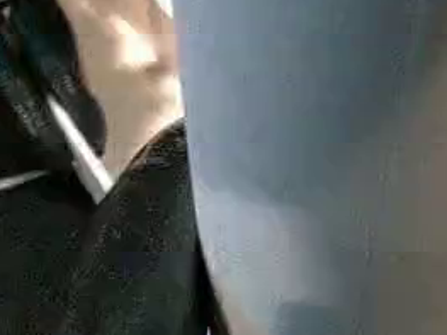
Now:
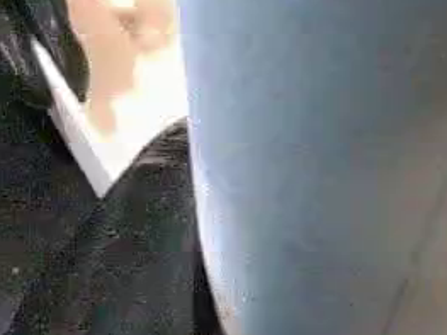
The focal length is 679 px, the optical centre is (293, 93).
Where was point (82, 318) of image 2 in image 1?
on the gripper
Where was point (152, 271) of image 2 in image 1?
on the gripper
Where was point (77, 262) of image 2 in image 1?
on the gripper
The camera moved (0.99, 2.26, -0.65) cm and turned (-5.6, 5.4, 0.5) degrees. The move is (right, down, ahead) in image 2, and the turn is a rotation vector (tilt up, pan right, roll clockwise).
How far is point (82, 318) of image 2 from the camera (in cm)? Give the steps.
In image 1: it moves with the camera, so can't triangulate
Depth by eye ≈ 6.5 cm
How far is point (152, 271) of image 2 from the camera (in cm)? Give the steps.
In image 1: it moves with the camera, so can't triangulate
Depth by eye ≈ 7.1 cm
